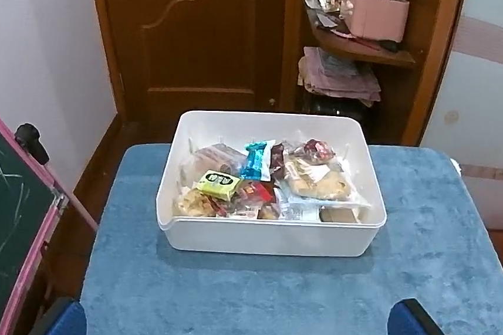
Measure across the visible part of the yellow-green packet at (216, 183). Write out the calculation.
Physical size ≈ 5.8 cm
Opposite edges: (199, 178), (236, 190)
Apparent size = √((236 − 199)² + (190 − 178)²) = 39 px
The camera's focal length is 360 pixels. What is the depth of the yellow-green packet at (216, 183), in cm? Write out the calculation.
Distance from the camera = focal length × physical size / apparent size = 360 × 5.8 / 39 = 53.5 cm
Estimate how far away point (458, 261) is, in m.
0.49
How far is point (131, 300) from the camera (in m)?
0.47
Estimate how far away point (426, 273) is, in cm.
47.9
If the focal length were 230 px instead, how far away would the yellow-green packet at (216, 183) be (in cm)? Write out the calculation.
Distance from the camera = focal length × physical size / apparent size = 230 × 5.8 / 39 = 34.2 cm
